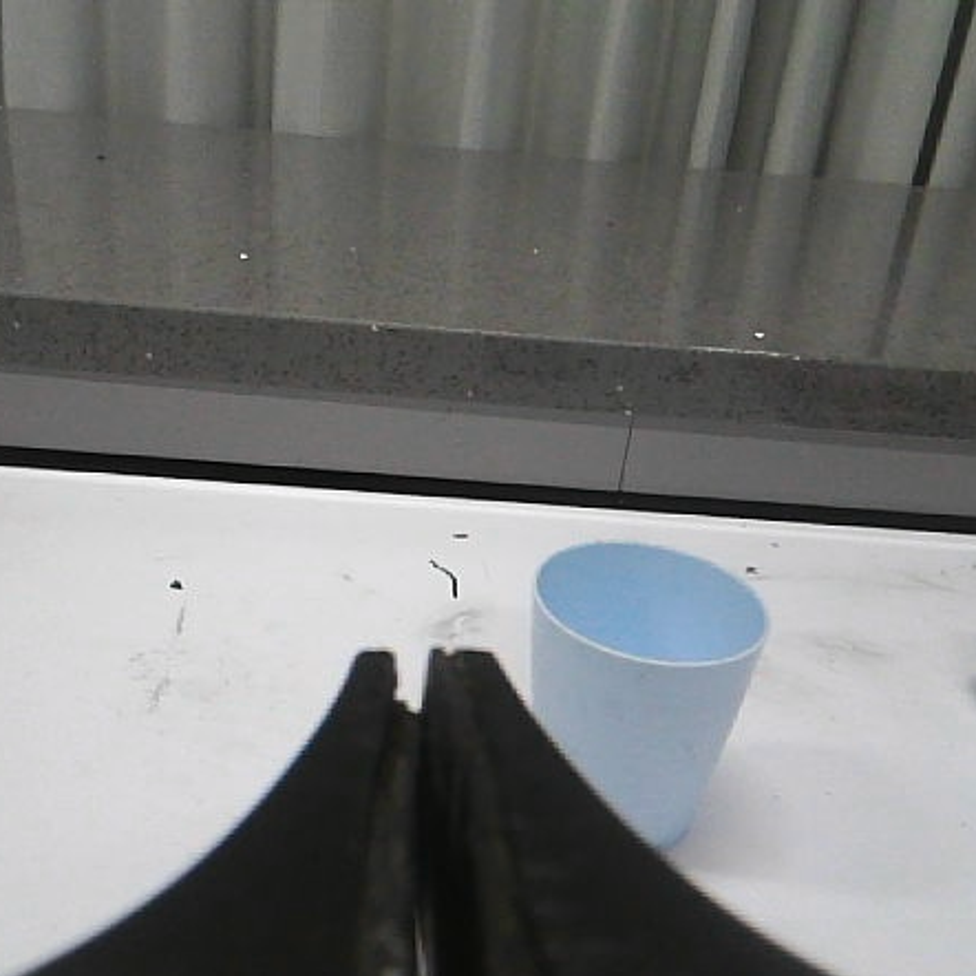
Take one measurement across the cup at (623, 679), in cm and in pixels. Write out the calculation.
Actual span ≈ 6.7 cm
Opposite edges: (532, 641), (732, 724)
Apparent span = √((732 - 532)² + (724 - 641)²) = 217 px
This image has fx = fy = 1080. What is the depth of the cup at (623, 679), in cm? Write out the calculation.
Distance = focal length · actual span / apparent span = 1080 · 6.7 / 217 = 33.3 cm
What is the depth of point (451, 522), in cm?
56.7
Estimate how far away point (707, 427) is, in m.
0.577
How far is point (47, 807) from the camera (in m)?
0.360
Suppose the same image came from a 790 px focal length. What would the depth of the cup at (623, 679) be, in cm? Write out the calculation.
Distance = focal length · actual span / apparent span = 790 · 6.7 / 217 = 24.4 cm
